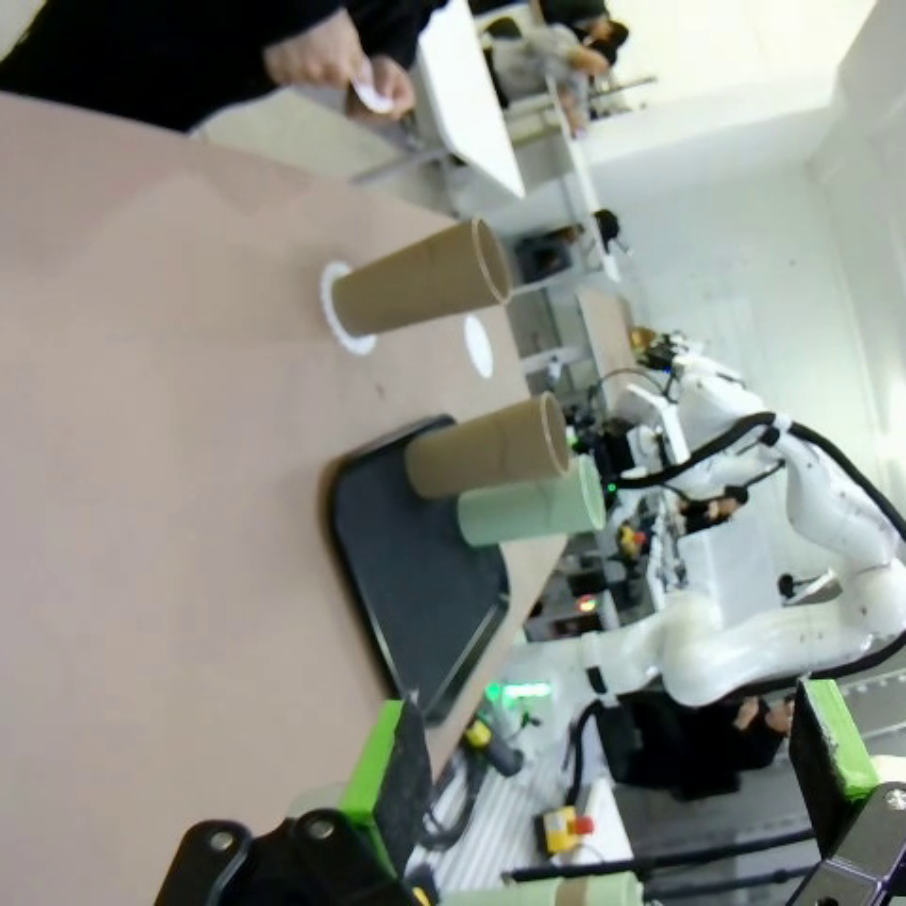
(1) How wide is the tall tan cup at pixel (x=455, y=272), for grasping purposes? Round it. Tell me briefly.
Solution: roughly 3 in
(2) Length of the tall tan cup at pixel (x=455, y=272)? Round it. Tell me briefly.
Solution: It's 7 in long.
